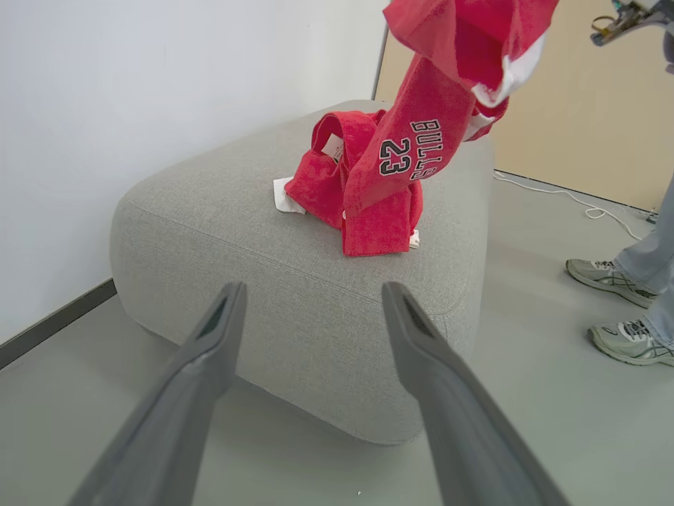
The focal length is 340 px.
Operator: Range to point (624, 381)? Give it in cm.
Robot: 81.4
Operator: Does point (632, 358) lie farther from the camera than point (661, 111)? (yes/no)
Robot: no
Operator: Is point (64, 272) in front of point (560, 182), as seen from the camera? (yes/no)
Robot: yes
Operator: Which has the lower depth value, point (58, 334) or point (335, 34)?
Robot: point (58, 334)
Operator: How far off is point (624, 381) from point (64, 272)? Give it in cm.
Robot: 129.7
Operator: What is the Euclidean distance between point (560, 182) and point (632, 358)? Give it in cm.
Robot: 140.5
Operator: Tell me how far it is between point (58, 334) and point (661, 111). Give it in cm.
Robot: 252.1
